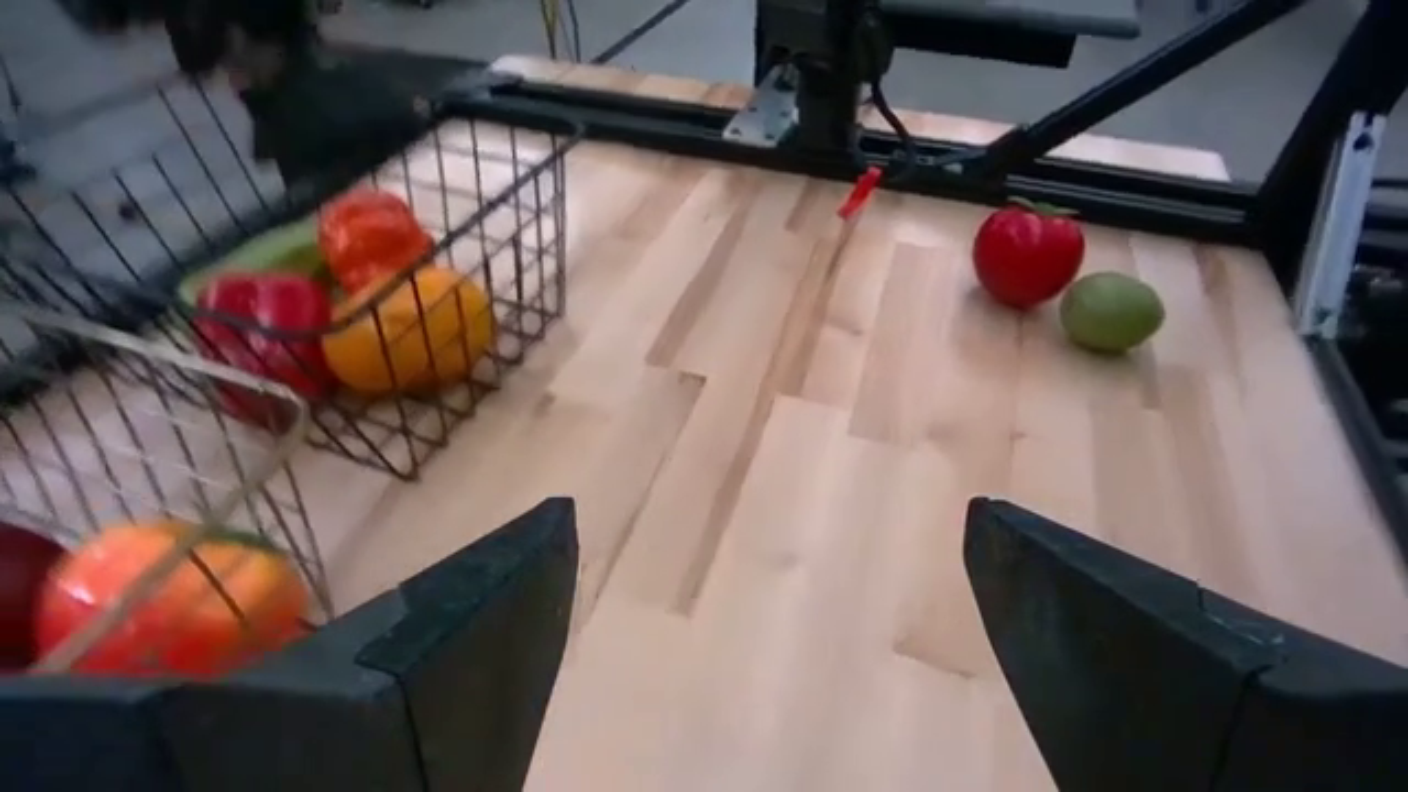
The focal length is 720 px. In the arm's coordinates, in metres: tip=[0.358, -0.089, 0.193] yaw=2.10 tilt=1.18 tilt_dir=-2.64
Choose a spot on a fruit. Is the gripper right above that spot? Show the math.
Fruit: at (1112, 306)
Going straight down, the gripper lands: below the picture
Error right in the picture ~ 0.245 m
Error up in the picture ~ 0.292 m
Picture right, in the arm's axes = (cos(yaw), sin(yaw)) = (cos(2.10), sin(2.10)) = (-0.505, 0.863)
Picture up, in the arm's axes = (-sin(yaw), cos(yaw)) = (-0.863, -0.505)
Move = error right * picture right + error up * picture up = 0.245 * (-0.505, 0.863) + 0.292 * (-0.863, -0.505) = (-0.376, 0.064) m
Goal = tip + move = (0.358, -0.089) + (-0.376, 0.064) = (-0.018, -0.025) m
Length of the move = sqrt((-0.376)**2 + 0.064**2) = 0.381 m
Lined up (within 0.02 m)? 0.381 >= 0.02, so no
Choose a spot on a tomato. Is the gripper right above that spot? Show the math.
Tomato: at (1028, 243)
Going straight down, the gripper lands: below the picture
Error right in the picture ~ 0.201 m
Error up in the picture ~ 0.339 m
Picture right, in the arm's axes = (cos(yaw), sin(yaw)) = (cos(2.10), sin(2.10)) = (-0.505, 0.863)
Picture up, in the arm's axes = (-sin(yaw), cos(yaw)) = (-0.863, -0.505)
Move = error right * picture right + error up * picture up = 0.201 * (-0.505, 0.863) + 0.339 * (-0.863, -0.505) = (-0.394, 0.002) m
Goal = tip + move = (0.358, -0.089) + (-0.394, 0.002) = (-0.036, -0.087) m
Length of the move = sqrt((-0.394)**2 + 0.002**2) = 0.394 m
Lined up (within 0.02 m)? 0.394 >= 0.02, so no
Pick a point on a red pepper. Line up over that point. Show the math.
Red pepper: at (267, 300)
Going straight down, the gripper lands: below the picture
Error right in the picture ~ -0.240 m
Error up in the picture ~ 0.248 m
Picture right, in the arm's axes = (cos(yaw), sin(yaw)) = (cos(2.10), sin(2.10)) = (-0.505, 0.863)
Picture up, in the arm's axes = (-sin(yaw), cos(yaw)) = (-0.863, -0.505)
Move = error right * picture right + error up * picture up = -0.240 * (-0.505, 0.863) + 0.248 * (-0.863, -0.505) = (-0.093, -0.332) m
Goal = tip + move = (0.358, -0.089) + (-0.093, -0.332) = (0.265, -0.421) m
Length of the move = sqrt((-0.093)**2 + (-0.332)**2) = 0.345 m
Already lined up (within 0.02 m)? 0.345 >= 0.02, so no
